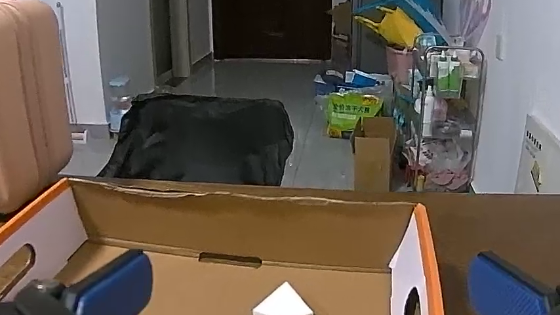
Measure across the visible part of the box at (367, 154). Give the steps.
Actual size ≈ 17.5 cm
Opposite edges: (353, 154), (393, 154)
Apparent size = 393 - 353 = 40 px
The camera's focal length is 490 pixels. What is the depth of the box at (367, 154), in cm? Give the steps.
Depth = focal length × actual size / apparent size = 490 × 17.5 / 40 = 214.4 cm
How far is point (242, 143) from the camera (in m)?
1.27
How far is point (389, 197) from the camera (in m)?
0.54
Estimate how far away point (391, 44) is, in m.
2.62
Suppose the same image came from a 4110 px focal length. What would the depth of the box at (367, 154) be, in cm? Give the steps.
Depth = focal length × actual size / apparent size = 4110 × 17.5 / 40 = 1798.1 cm
